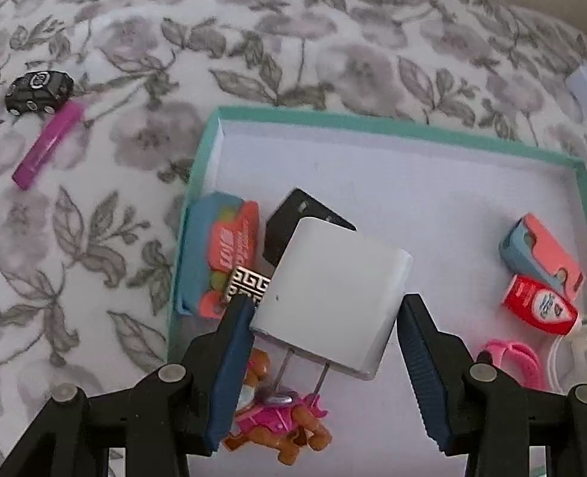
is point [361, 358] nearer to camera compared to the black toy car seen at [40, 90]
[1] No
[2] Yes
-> [2]
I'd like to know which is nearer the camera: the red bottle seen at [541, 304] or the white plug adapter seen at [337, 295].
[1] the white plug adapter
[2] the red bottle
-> [1]
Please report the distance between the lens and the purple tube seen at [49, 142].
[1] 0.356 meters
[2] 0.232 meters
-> [2]
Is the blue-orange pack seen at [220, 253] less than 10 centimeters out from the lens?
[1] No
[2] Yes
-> [1]
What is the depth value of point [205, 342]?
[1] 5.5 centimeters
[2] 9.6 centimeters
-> [2]
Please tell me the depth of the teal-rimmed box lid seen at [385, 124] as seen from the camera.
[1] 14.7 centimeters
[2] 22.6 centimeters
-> [2]
